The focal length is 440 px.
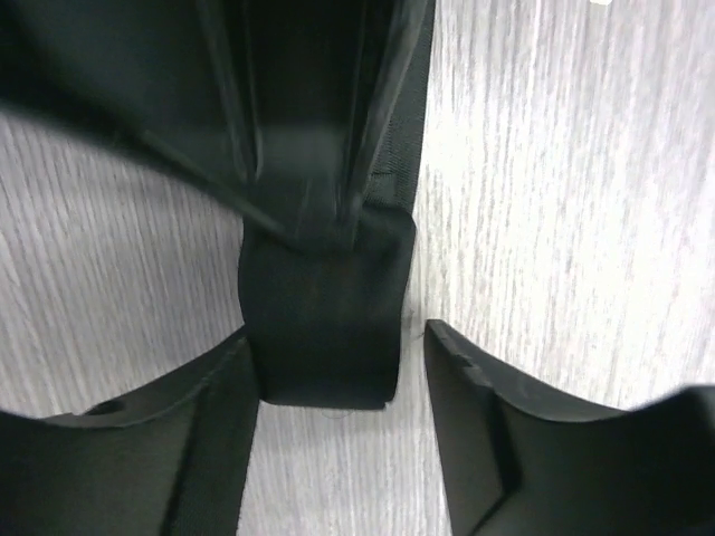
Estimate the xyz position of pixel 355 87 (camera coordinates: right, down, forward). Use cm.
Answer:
(0.0, -3.2, 7.7)

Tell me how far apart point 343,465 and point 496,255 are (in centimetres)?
10.3

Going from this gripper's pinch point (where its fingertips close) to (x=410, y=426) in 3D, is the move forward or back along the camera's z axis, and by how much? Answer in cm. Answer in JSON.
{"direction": "forward", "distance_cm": 2.5}

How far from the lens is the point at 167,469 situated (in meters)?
0.066

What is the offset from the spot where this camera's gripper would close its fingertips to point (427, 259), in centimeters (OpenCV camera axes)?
(2.7, -2.2, 0.3)

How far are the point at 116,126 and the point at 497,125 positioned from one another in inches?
4.38

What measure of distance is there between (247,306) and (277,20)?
0.077 metres

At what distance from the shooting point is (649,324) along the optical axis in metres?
0.170

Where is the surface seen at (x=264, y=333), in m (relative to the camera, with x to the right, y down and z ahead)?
(-0.027, 0.018, 0.125)

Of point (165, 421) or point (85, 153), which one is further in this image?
point (85, 153)

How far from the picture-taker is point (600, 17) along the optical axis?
0.133 meters

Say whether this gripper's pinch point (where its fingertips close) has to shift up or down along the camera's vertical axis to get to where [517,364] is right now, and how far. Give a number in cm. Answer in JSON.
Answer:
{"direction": "down", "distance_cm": 1.8}

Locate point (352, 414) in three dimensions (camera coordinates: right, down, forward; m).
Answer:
(-0.002, 0.056, 0.169)

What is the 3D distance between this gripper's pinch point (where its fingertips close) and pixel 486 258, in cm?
5.4

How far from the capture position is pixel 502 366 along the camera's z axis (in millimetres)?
99

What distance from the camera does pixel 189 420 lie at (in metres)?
0.075

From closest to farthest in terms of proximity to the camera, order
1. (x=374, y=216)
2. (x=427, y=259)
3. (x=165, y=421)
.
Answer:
(x=165, y=421) < (x=374, y=216) < (x=427, y=259)

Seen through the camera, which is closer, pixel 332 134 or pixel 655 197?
pixel 332 134

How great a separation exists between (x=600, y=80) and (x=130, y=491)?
0.533 feet

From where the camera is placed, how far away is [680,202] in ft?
0.510

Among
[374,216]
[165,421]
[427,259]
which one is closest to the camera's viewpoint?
[165,421]

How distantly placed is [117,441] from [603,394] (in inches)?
7.26

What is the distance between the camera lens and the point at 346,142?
0.285ft

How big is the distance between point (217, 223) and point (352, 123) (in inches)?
2.92

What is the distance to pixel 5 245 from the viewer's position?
137mm

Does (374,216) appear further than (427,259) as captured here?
No

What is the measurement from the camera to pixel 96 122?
70mm
